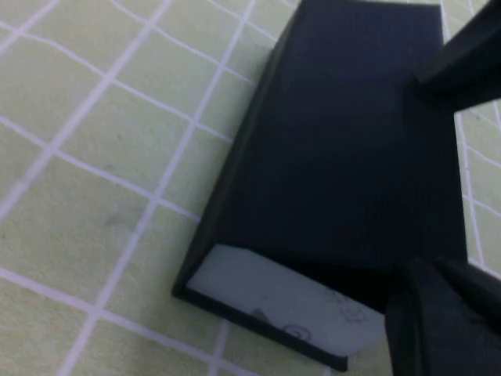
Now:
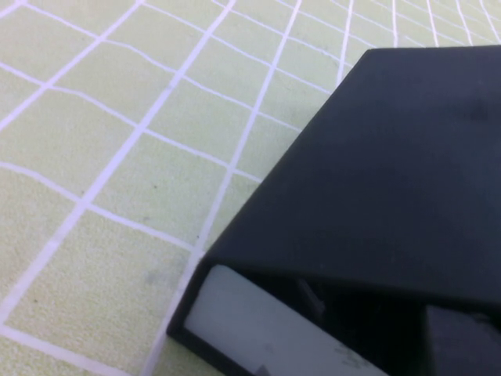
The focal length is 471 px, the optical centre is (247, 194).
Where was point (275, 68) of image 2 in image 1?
[246, 22]
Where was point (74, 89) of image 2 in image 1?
[45, 36]
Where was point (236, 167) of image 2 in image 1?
[199, 121]
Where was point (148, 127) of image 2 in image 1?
[115, 77]
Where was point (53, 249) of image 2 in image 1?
[21, 191]
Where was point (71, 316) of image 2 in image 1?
[36, 250]
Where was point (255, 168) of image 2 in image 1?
[216, 123]
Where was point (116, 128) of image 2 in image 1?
[84, 77]
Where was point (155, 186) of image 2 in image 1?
[119, 136]
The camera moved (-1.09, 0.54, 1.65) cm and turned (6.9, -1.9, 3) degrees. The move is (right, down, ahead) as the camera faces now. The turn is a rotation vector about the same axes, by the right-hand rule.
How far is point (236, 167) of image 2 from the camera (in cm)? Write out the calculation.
Same point in image 1: (199, 121)
Lens distortion: small
Corrected for the turn = (199, 121) rotated by (-6.9, 1.9, -3) degrees = (213, 181)
Shift in x = 213 - 236 = -23 px
Pixels from centre = 213 - 247 = -34 px
Depth = (focal length * move right - pixels from centre * move ahead) / shift = (471 * (-1.09) - (-34) * 1.65) / (-23) = (-513.39 - (-56.1)) / (-23) = -457.29 / (-23) = 19.9 cm
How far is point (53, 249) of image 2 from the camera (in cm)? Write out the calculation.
Same point in image 1: (21, 191)
Lens distortion: small
Corrected for the turn = (21, 191) rotated by (-6.9, 1.9, -3) degrees = (40, 259)
Shift in x = 40 - 53 = -13 px
Pixels from centre = 40 - 247 = -207 px
Depth = (focal length * move right - pixels from centre * move ahead) / shift = (471 * (-1.09) - (-207) * 1.65) / (-13) = (-513.39 - (-341.55)) / (-13) = -171.84 / (-13) = 13.2 cm
